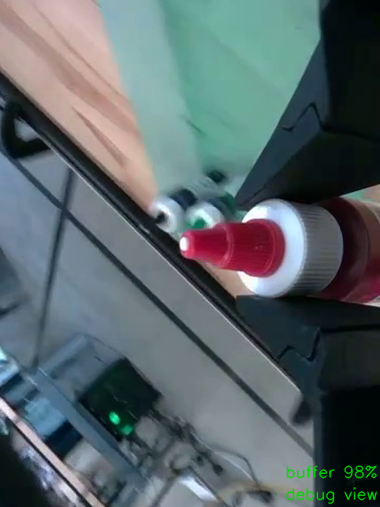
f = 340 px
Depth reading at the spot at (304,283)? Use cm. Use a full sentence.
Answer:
From the viewpoint of this photo, the spot at (304,283) is 9 centimetres away.
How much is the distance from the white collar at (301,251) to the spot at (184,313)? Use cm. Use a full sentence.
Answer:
The straight-line distance between the white collar at (301,251) and the spot at (184,313) is 193 centimetres.
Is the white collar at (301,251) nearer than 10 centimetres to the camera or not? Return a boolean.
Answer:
True
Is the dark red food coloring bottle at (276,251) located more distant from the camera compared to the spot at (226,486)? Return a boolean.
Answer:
False
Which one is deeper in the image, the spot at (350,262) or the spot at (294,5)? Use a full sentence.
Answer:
Of the spot at (294,5) and the spot at (350,262), the one sitting further away is the spot at (294,5).
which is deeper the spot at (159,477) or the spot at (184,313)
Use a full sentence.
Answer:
Of the spot at (159,477) and the spot at (184,313), the one with the larger depth is the spot at (159,477).
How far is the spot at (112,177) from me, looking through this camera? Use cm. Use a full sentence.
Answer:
The distance from the camera to the spot at (112,177) is 48 centimetres.
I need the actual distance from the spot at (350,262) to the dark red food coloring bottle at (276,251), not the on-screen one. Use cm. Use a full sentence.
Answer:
The real-world distance between the spot at (350,262) and the dark red food coloring bottle at (276,251) is approximately 2 centimetres.
